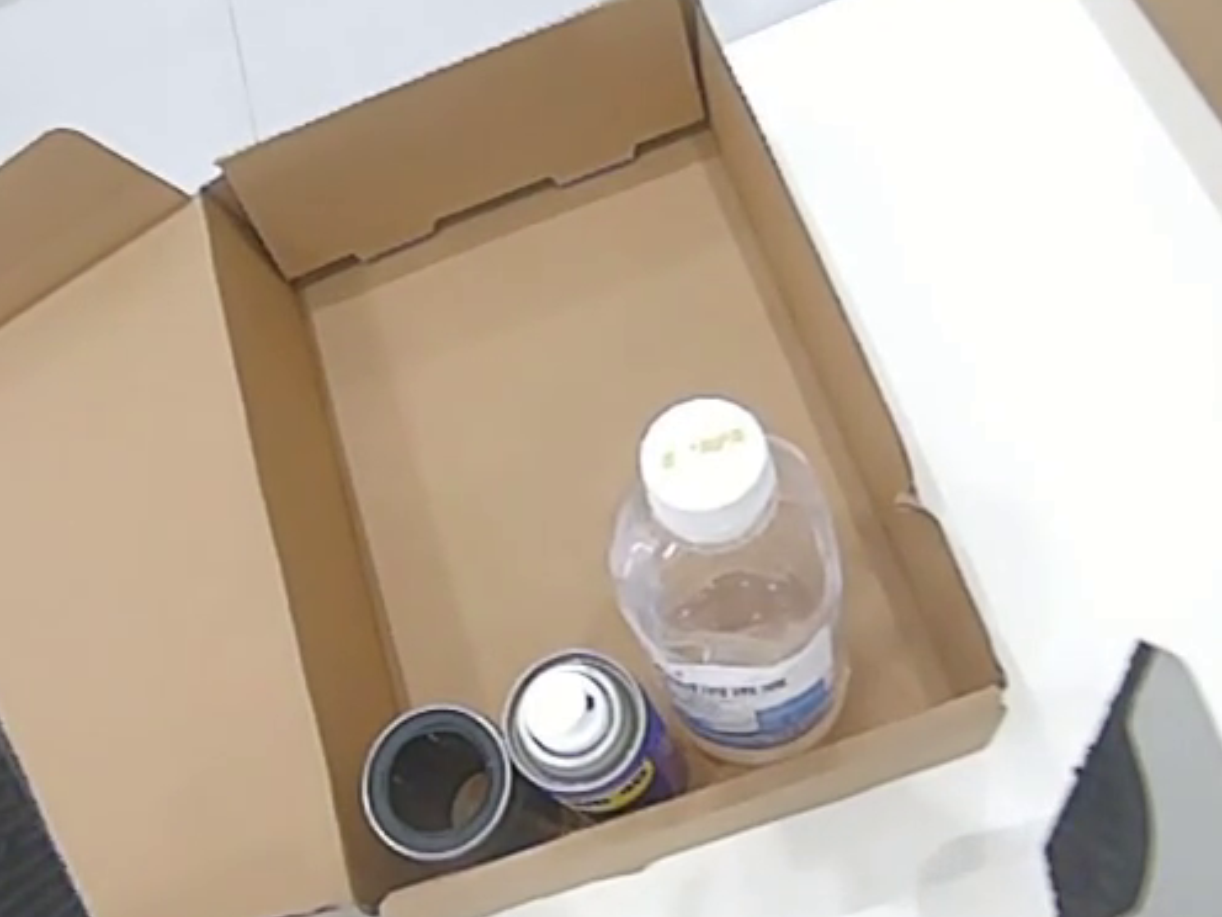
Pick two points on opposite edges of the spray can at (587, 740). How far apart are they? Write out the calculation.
Physical size ~ 4.1 cm
Opposite edges: (529, 778), (647, 701)
Size in pixels = sqrt((647 - 529)**2 + (778 - 701)**2) = 141 px
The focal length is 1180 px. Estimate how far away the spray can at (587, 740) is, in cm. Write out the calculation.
Distance from the camera = focal length * physical size / size in pixels = 1180 * 4.1 / 141 = 34.3 cm
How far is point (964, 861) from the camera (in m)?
0.405
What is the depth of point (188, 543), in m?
0.444
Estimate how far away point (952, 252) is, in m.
0.481
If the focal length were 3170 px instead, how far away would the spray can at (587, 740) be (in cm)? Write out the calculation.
Distance from the camera = focal length * physical size / size in pixels = 3170 * 4.1 / 141 = 92.2 cm
